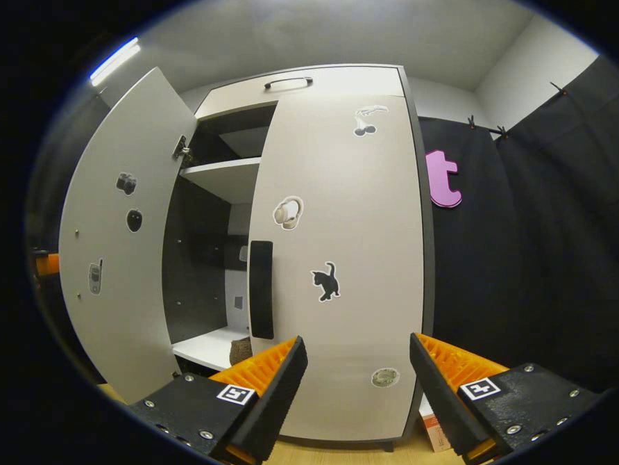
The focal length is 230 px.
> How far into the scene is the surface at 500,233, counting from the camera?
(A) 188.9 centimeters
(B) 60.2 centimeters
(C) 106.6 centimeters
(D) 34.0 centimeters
B
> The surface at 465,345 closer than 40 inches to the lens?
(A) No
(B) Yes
B
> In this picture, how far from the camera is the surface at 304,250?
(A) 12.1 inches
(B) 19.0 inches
A
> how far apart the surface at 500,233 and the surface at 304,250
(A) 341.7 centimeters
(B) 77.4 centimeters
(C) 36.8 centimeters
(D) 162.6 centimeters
B
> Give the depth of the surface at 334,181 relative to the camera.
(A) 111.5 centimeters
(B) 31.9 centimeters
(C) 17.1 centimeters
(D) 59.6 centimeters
B
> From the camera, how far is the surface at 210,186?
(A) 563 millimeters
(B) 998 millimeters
A
